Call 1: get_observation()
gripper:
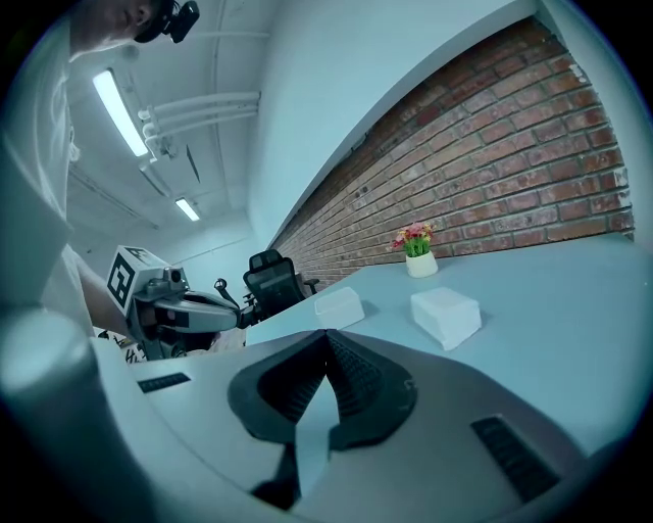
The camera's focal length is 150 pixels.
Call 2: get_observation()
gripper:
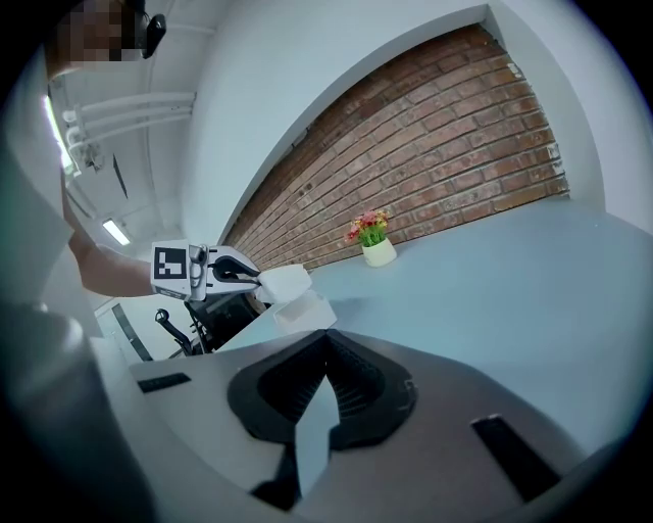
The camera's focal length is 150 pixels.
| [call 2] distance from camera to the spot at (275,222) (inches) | 41.1 |
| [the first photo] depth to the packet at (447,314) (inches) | 7.5 |
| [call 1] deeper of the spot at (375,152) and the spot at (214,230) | spot at (214,230) |
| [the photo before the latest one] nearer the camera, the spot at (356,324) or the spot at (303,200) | spot at (356,324) |
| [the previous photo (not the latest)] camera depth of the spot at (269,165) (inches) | 60.1 |
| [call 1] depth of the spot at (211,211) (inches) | 146.3 |
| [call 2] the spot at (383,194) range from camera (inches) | 23.2 |
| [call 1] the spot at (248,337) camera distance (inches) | 21.4 |
